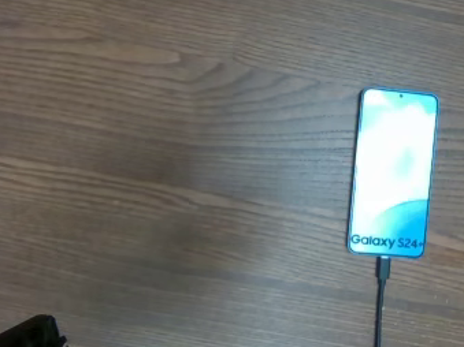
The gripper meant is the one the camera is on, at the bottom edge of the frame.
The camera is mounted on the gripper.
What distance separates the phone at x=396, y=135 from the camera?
The phone is at a depth of 42.1 cm.

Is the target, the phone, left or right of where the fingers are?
Relative to the end effector, the phone falls on the right.

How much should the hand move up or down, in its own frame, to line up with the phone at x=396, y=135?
For the arm to point straight at the phone at x=396, y=135, its up/down shift in the gripper's own frame is 7.1 cm down.

